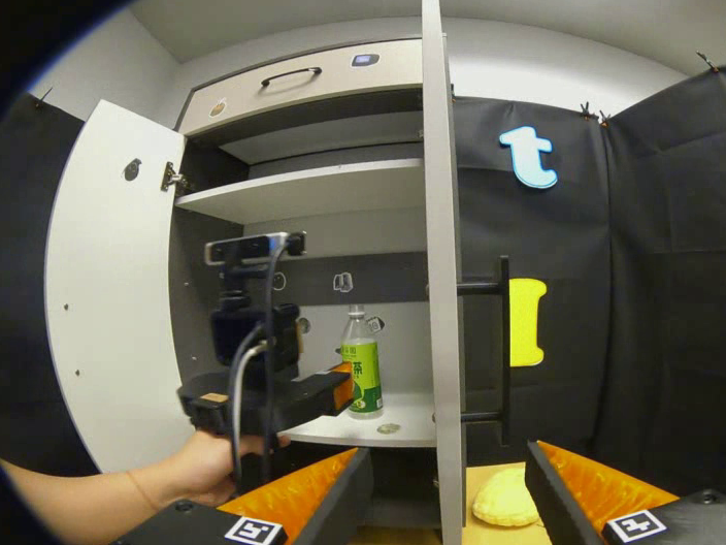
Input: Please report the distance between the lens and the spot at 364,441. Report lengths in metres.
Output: Depth: 0.455 metres.
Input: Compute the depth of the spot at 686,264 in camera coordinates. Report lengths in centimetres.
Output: Depth: 61.3 centimetres.
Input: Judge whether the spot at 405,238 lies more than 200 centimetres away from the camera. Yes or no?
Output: no
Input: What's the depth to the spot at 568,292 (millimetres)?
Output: It's roughly 986 millimetres from the lens.
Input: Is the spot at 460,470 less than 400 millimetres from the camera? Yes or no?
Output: yes
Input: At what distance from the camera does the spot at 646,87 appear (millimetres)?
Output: Around 1028 millimetres.
